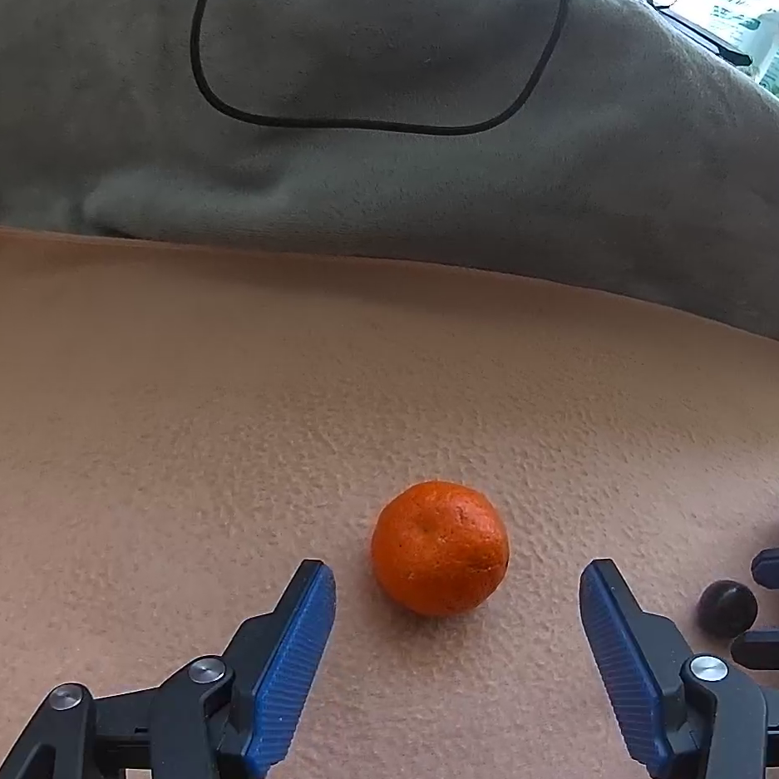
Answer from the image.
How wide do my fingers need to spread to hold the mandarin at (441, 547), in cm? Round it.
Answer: 4 centimetres
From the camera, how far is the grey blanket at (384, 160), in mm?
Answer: 213 millimetres
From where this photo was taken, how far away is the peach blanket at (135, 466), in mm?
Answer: 150 millimetres
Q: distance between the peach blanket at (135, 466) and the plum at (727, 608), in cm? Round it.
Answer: 22 centimetres
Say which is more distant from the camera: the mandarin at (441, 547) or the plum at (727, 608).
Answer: the plum
